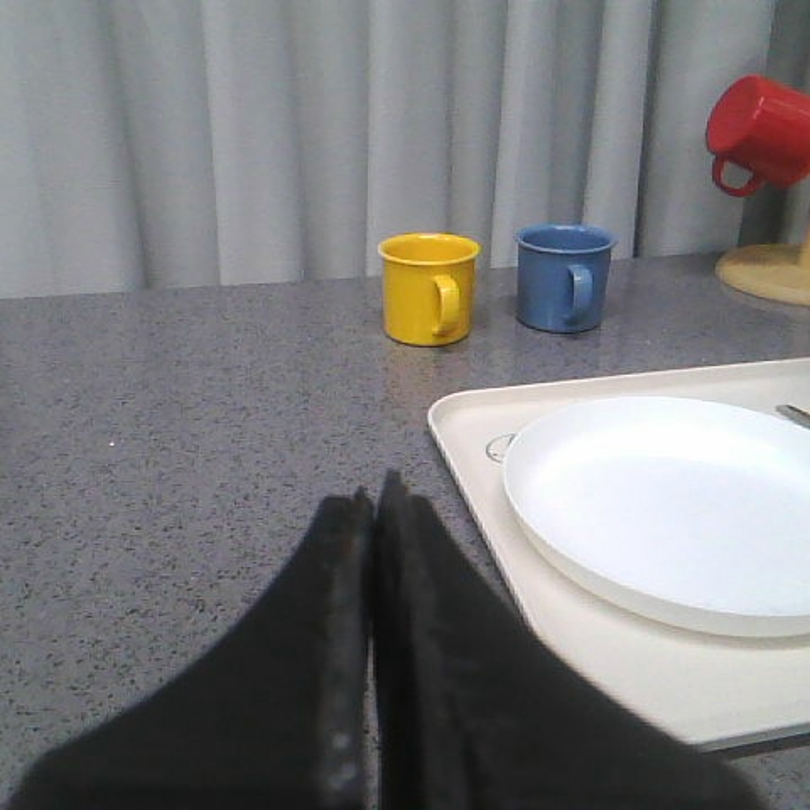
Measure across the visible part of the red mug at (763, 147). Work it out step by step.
Real size ~ 9.3 cm
Edge pixels: (746, 195), (785, 87)
Size in pixels = sqrt((785 - 746)**2 + (195 - 87)**2) = 115 px
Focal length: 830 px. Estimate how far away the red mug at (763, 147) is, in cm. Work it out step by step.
Depth = focal length * real size / size in pixels = 830 * 9.3 / 115 = 67.1 cm
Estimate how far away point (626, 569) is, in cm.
38.0
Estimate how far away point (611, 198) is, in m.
0.799
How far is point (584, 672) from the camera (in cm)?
32.2
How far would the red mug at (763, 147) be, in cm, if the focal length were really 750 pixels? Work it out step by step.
Depth = focal length * real size / size in pixels = 750 * 9.3 / 115 = 60.7 cm
